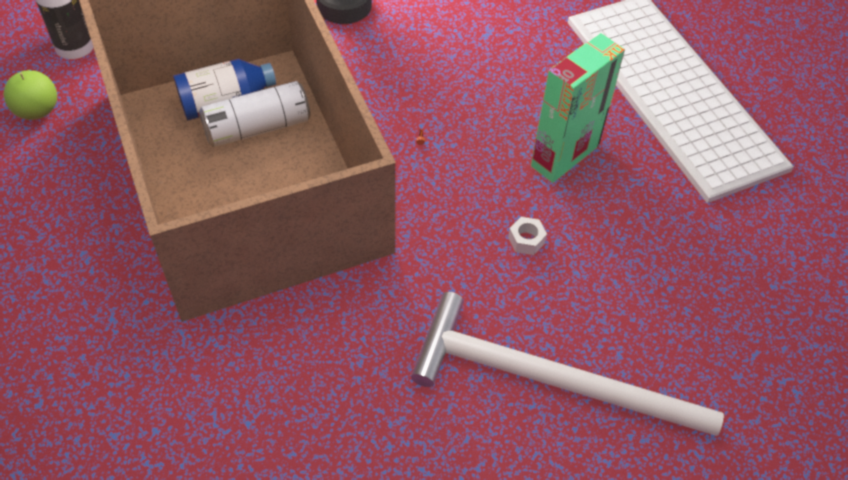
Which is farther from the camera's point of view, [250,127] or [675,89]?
[675,89]

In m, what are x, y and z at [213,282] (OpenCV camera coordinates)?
(-0.231, 0.047, 1.033)

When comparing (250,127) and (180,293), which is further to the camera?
(250,127)

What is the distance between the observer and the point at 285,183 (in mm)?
1184

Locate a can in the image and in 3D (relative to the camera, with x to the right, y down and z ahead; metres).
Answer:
(254, 114), at (-0.214, -0.158, 1.187)

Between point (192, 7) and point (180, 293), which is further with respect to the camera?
point (192, 7)

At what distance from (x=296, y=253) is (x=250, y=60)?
0.378 m

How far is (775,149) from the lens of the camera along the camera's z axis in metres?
1.224

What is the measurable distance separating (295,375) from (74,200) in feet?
1.227

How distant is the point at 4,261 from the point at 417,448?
1.763 feet

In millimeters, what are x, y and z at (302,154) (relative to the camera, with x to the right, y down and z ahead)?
(-156, -110, 1212)

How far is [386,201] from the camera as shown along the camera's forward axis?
104.0cm

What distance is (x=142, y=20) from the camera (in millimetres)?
1182

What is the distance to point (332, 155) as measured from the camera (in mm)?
1212

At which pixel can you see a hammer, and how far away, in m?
(547, 372), 1.018 m

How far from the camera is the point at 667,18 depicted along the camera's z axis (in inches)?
54.47

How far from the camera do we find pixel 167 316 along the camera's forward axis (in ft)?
3.519

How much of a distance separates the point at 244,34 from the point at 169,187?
0.241 metres

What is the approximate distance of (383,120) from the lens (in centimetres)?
125.3
